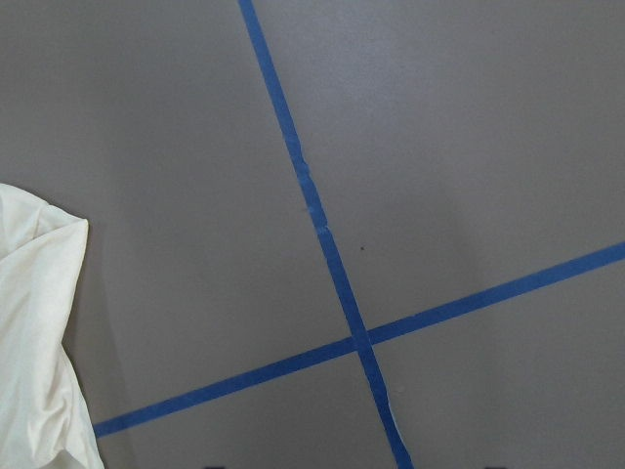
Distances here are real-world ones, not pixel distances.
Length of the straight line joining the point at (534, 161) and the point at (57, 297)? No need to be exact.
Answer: 0.34m
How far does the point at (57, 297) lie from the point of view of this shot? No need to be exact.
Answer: 0.31m
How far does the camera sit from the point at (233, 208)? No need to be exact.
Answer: 0.32m
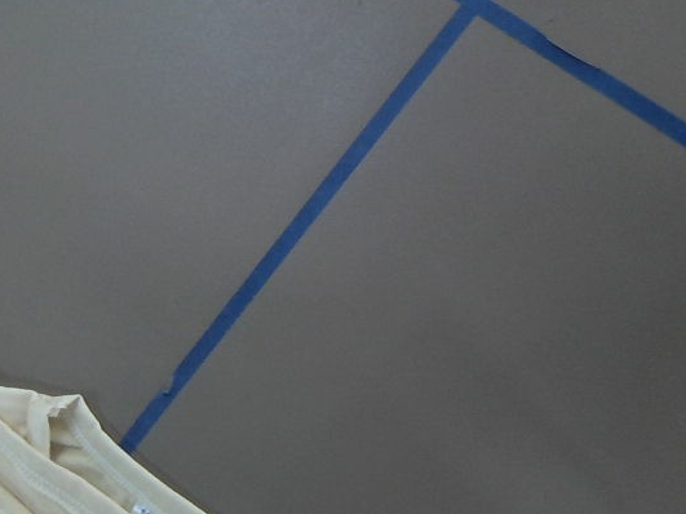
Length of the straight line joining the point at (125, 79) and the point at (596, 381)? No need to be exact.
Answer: 0.31m
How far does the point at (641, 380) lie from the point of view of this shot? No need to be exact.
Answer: 0.27m
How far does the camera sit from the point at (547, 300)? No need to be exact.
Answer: 0.29m
